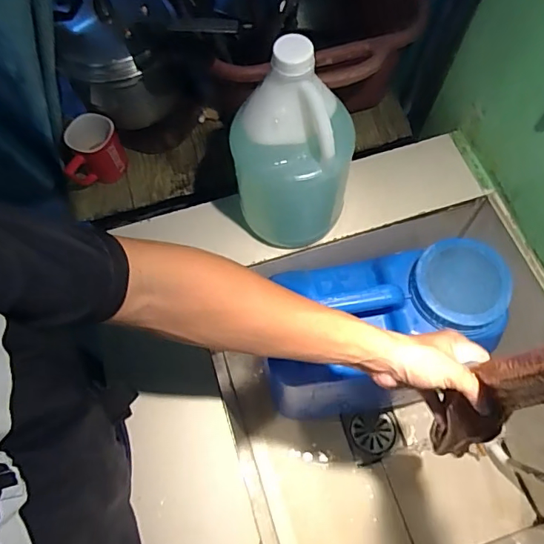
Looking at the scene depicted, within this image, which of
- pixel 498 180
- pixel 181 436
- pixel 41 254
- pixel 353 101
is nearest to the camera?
pixel 41 254

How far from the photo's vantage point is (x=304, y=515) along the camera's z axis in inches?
34.58

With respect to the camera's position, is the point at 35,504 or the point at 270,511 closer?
the point at 35,504

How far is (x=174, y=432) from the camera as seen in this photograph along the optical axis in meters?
0.62

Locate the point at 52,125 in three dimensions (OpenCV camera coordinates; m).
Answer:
(-0.348, -0.232, 0.765)

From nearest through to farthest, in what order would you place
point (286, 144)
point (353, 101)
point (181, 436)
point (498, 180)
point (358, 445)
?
1. point (286, 144)
2. point (181, 436)
3. point (498, 180)
4. point (353, 101)
5. point (358, 445)

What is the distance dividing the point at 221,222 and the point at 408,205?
0.931 feet

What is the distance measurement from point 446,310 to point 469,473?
480mm

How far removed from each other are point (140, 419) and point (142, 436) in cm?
2.2

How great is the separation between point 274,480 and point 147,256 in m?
0.66

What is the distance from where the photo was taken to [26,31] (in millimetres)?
640

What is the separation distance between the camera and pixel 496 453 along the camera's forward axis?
2.824 feet

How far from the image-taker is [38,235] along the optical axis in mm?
323

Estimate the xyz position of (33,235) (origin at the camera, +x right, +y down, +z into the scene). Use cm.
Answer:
(-15.8, -2.4, 31.9)

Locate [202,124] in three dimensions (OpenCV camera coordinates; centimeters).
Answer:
(-13.1, -27.9, 91.2)

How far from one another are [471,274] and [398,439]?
473mm

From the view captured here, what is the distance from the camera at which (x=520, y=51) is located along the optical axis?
0.61 metres

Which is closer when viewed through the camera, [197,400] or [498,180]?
[197,400]

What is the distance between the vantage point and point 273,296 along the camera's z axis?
1.403ft

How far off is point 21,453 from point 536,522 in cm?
92.6

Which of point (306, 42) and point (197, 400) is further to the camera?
point (197, 400)

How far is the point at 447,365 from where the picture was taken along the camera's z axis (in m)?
0.44

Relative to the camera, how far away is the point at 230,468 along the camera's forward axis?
1.989 feet
